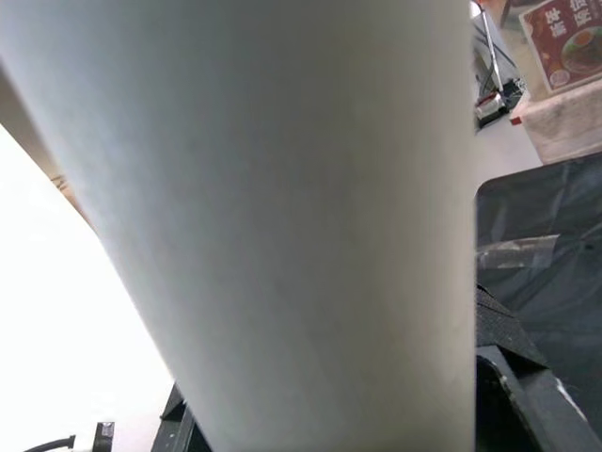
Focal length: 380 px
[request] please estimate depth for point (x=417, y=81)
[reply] The camera is 1.8 inches from point (x=417, y=81).
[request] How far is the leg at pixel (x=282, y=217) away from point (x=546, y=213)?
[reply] Straight line: 23.3 inches.
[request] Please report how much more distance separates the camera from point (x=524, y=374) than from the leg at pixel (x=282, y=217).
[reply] I'd say 0.8 inches.
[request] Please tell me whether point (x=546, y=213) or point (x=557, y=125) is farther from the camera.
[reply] It would be point (x=557, y=125).
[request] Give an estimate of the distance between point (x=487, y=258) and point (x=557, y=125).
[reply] Straight line: 21.4 inches.
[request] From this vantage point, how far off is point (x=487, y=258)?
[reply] Depth: 20.4 inches.
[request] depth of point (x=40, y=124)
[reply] 2.0 inches from the camera.
